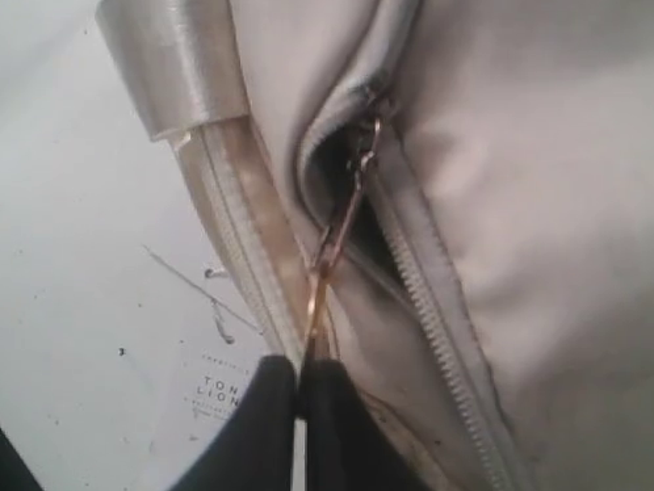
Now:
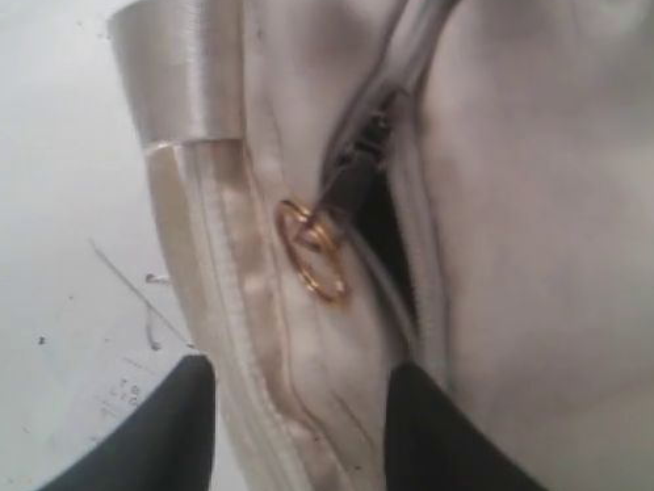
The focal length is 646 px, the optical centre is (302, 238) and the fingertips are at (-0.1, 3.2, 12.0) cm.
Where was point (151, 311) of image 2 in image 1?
[217, 305]
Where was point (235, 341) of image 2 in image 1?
[280, 330]
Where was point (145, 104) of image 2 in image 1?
[144, 93]
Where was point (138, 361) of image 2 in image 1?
[217, 357]
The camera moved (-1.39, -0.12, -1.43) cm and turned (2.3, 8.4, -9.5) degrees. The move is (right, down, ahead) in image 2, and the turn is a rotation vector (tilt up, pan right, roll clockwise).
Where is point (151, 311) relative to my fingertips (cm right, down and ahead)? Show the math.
Match in image 1: (217, 305)
Lens distortion: small
Corrected for the turn = (217, 305) rotated by (-2.3, -8.4, 9.5) degrees = (105, 310)
Parallax in x = 105 - 151 = -46 px
Pixels from centre = 105 - 302 = -197 px
Depth = (focal length * move right - pixels from centre * move ahead) / parallax = (646 * (-1.39) - (-197) * (-1.43)) / (-46) = (-897.94 - 281.71) / (-46) = -1179.65 / (-46) = 25.6 cm
Right of the camera = (x - centre x) * depth / focal length = (151 - 302) * 25.6 / 646 = -6.0 cm
Down from the camera = (y - centre y) * depth / focal length = (311 - 238) * 25.6 / 646 = 2.9 cm
Offset = (right, down, depth) - fingertips = (-6.0, 2.9, 25.6) - (-0.1, 3.2, 12.0) = (-5.9, -0.3, 13.6) cm
Between the fingers? no
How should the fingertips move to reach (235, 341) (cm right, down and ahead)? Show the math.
Match in image 1: (280, 330)
Lens distortion: small
Corrected for the turn = (280, 330) rotated by (-2.3, -8.4, 9.5) degrees = (166, 345)
Parallax in x = 166 - 235 = -69 px
Pixels from centre = 166 - 302 = -136 px
Depth = (focal length * move right - pixels from centre * move ahead) / parallax = (646 * (-1.39) - (-136) * (-1.43)) / (-69) = (-897.94 - 194.48) / (-69) = -1092.42 / (-69) = 15.8 cm
Right of the camera = (x - centre x) * depth / focal length = (235 - 302) * 15.8 / 646 = -1.6 cm
Down from the camera = (y - centre y) * depth / focal length = (341 - 238) * 15.8 / 646 = 2.5 cm
Offset = (right, down, depth) - fingertips = (-1.6, 2.5, 15.8) - (-0.1, 3.2, 12.0) = (-1.5, -0.7, 3.8) cm
Between the fingers? no
